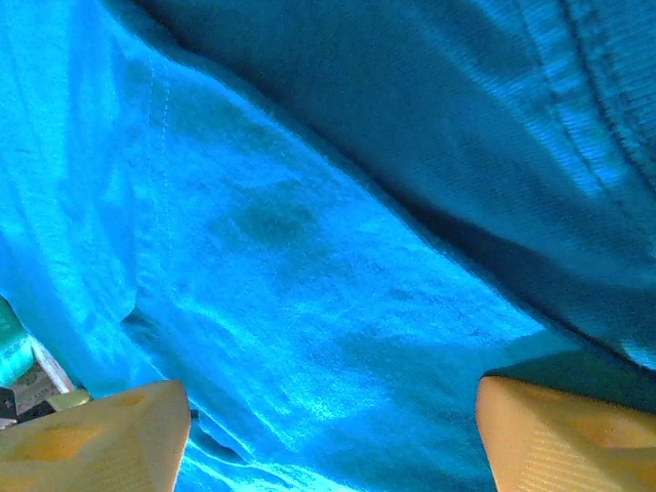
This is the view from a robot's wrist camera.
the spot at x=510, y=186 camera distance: 0.070 m.
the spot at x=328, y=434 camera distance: 0.137 m.
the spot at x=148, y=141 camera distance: 0.122 m.
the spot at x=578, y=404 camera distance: 0.074 m.
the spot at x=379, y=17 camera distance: 0.070 m.
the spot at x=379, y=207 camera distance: 0.085 m.
